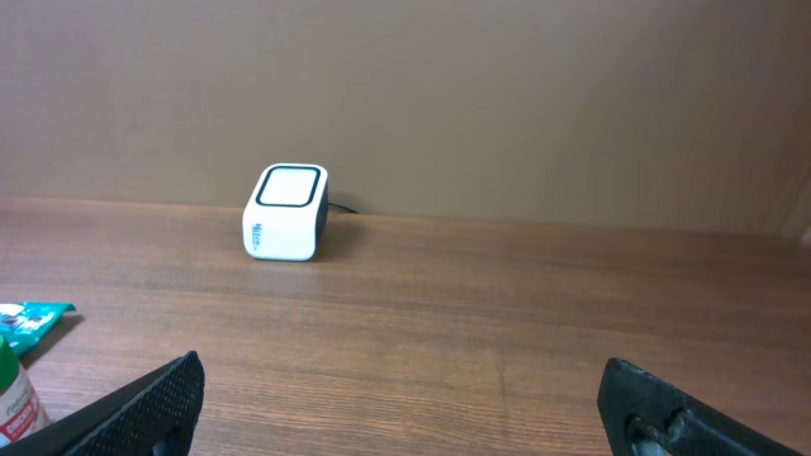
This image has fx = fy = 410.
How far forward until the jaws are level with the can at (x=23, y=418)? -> 10.1 cm.
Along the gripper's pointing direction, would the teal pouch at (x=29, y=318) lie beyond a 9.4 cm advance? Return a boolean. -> True
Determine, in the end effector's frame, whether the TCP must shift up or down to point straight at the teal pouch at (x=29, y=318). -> Down.
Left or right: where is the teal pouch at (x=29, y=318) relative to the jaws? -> Left.
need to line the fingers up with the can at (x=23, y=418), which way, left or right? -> Left.
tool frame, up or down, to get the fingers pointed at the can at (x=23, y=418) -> Down.
